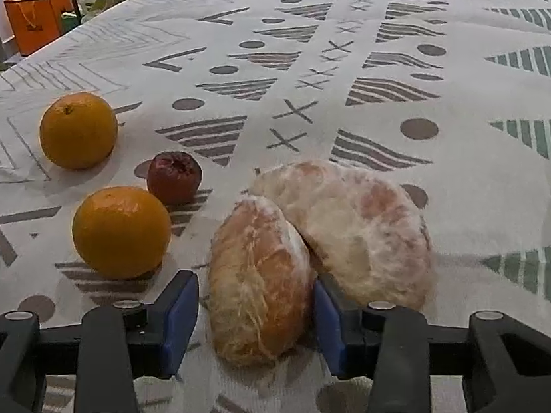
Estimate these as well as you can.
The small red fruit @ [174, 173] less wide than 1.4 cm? no
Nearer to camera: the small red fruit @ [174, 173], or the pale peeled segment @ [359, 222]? the pale peeled segment
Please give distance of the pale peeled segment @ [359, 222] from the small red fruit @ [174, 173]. approx. 8.4 cm
